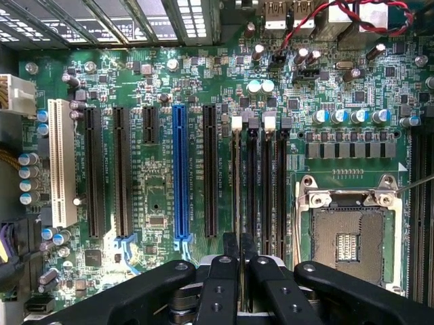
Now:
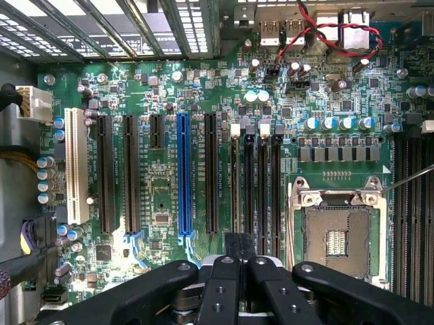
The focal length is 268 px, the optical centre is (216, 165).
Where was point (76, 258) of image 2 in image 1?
[64, 264]
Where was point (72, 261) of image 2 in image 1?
[59, 267]
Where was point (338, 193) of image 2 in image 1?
[349, 194]
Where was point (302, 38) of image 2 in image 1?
[311, 21]
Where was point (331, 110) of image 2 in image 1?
[343, 102]
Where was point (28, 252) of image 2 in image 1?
[5, 259]
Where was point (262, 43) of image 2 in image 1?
[266, 27]
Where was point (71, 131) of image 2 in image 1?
[55, 124]
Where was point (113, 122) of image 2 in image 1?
[103, 115]
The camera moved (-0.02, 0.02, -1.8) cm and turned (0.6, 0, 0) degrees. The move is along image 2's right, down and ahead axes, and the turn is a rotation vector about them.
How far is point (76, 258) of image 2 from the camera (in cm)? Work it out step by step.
Same point in image 1: (64, 264)
Lens distortion: small
With the camera's turn undone = (64, 264) rotated by (-0.6, 0, 0) degrees = (63, 267)
Parallax in x = 63 - 76 = -13 px
Pixels from centre = 63 - 216 = -153 px
Depth = (focal length · move right - pixels from centre · move ahead) / parallax = (268 · (-0.02) - (-153) · (-1.8)) / (-13) = (-5.36 - 275.4) / (-13) = -280.76 / (-13) = 21.6 cm
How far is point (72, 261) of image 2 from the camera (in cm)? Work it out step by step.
Same point in image 1: (59, 267)
Lens distortion: small
With the camera's turn undone = (59, 267) rotated by (-0.6, 0, 0) degrees = (58, 270)
Parallax in x = 58 - 72 = -14 px
Pixels from centre = 58 - 216 = -158 px
Depth = (focal length · move right - pixels from centre · move ahead) / parallax = (268 · (-0.02) - (-158) · (-1.8)) / (-14) = (-5.36 - 284.4) / (-14) = -289.76 / (-14) = 20.7 cm
